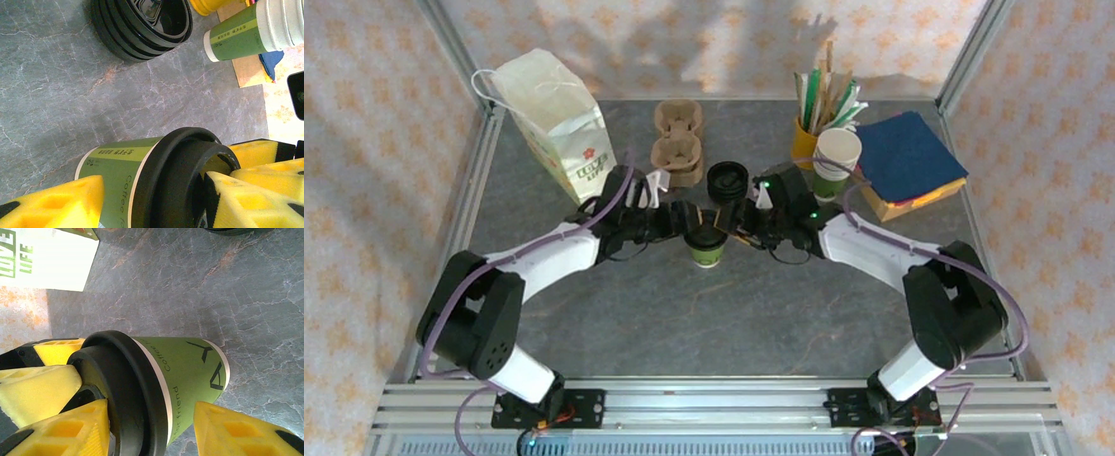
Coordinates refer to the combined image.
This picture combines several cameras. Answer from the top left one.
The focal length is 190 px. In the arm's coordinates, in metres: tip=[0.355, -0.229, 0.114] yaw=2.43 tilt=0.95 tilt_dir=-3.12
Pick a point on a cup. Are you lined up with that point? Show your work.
Cup: at (119, 175)
Where the gripper would land, going straight down: (152, 183)
Gap right in the picture ~ -0.004 m
Gap up in the picture ~ 0.002 m
Picture right, in the arm's axes = (cos(yaw), sin(yaw)) = (cos(2.43), sin(2.43)) = (-0.757, 0.653)
Picture up, in the arm's axes = (-sin(yaw), cos(yaw)) = (-0.653, -0.757)
Move = gap right * picture right + gap up * picture up = -0.004 * (-0.757, 0.653) + 0.002 * (-0.653, -0.757) = (0.002, -0.004) m
New position = tip + move = (0.355, -0.229) + (0.002, -0.004) = (0.357, -0.233) m
Distance to move = sqrt(0.002**2 + (-0.004)**2) = 0.004 m
Lined up (within 0.02 m)? 0.004 < 0.02, so yes
